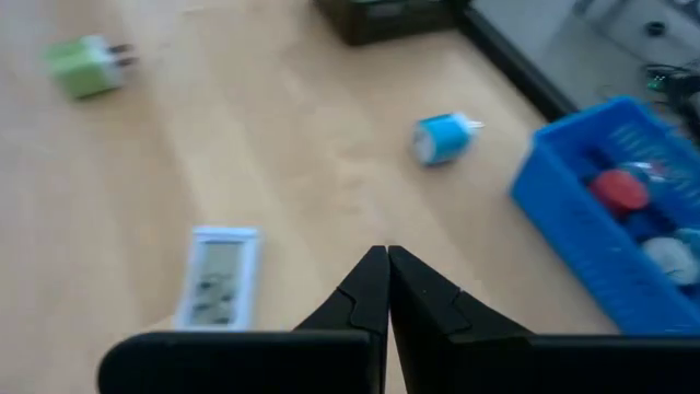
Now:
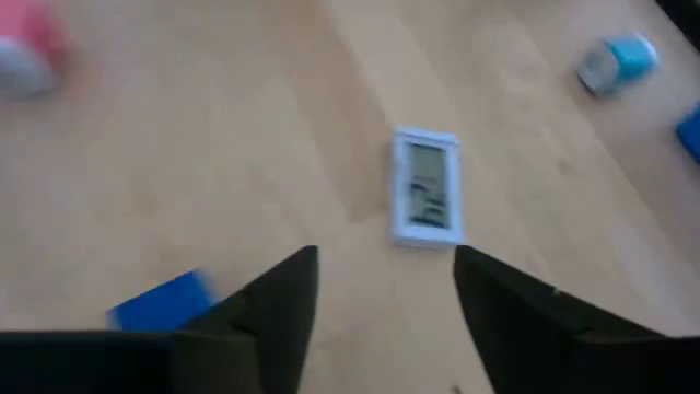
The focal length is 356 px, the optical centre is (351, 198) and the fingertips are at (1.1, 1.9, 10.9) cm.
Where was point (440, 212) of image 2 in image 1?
[228, 306]
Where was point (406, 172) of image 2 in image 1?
[196, 272]
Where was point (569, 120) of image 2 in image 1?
[397, 194]
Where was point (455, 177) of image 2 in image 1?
[250, 269]
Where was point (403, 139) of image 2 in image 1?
[200, 240]
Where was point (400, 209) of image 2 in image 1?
[184, 312]
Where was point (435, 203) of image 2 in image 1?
[225, 297]
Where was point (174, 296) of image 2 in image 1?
out of view
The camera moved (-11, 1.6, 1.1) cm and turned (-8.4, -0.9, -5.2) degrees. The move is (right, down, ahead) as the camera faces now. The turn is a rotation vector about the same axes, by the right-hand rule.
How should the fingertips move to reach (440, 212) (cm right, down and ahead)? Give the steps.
Same point in image 1: (228, 306)
Lens distortion: small
With the camera's turn undone = (228, 306) rotated by (8.4, 0.9, 5.2) degrees = (231, 240)
Disparity in x = 231 - 440 = -209 px
Pixels from centre = 231 - 351 = -120 px
Depth = (focal length * move right - pixels from centre * move ahead) / disparity = (356 * (-11) - (-120) * 1.1) / (-209) = (-3916 - (-132)) / (-209) = -3784 / (-209) = 18.1 cm
Right of the camera = (x - centre x) * depth / focal length = (440 - 351) * 18.1 / 356 = 4.5 cm
Down from the camera = (y - centre y) * depth / focal length = (212 - 198) * 18.1 / 356 = 0.7 cm
From the fingertips = (right, down, depth) - fingertips = (4.5, 0.7, 18.1) - (1.1, 1.9, 10.9) = (3.4, -1.2, 7.2) cm
Between the fingers? no
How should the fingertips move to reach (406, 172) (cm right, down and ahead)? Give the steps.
Same point in image 1: (196, 272)
Lens distortion: small
With the camera's turn undone = (196, 272) rotated by (8.4, 0.9, 5.2) degrees = (202, 205)
Disparity in x = 202 - 406 = -204 px
Pixels from centre = 202 - 351 = -149 px
Depth = (focal length * move right - pixels from centre * move ahead) / disparity = (356 * (-11) - (-149) * 1.1) / (-204) = (-3916 - (-163.9)) / (-204) = -3752.1 / (-204) = 18.4 cm
Right of the camera = (x - centre x) * depth / focal length = (406 - 351) * 18.4 / 356 = 2.8 cm
Down from the camera = (y - centre y) * depth / focal length = (172 - 198) * 18.4 / 356 = -1.3 cm
From the fingertips = (right, down, depth) - fingertips = (2.8, -1.3, 18.4) - (1.1, 1.9, 10.9) = (1.7, -3.2, 7.5) cm
Between the fingers? no
